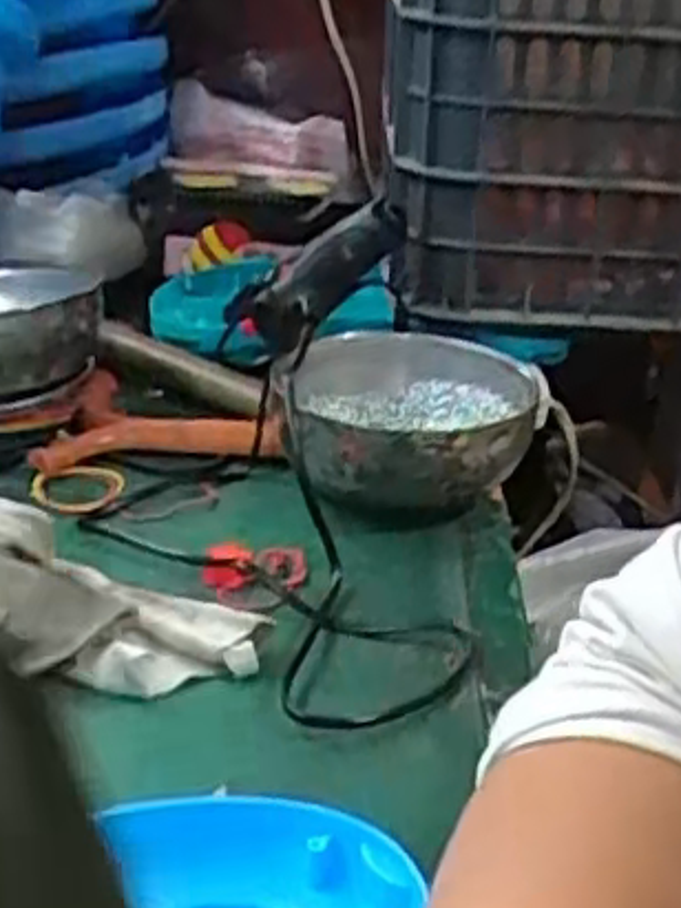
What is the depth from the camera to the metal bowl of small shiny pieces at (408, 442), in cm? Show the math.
Opposite edges: (296, 422), (544, 422)
Actual span across the line of sight: about 13.9 cm
Apparent span = 544 - 296 = 248 px
Focal length: about 1260 px
Depth = focal length * actual span / apparent span = 1260 * 13.9 / 248 = 70.6 cm
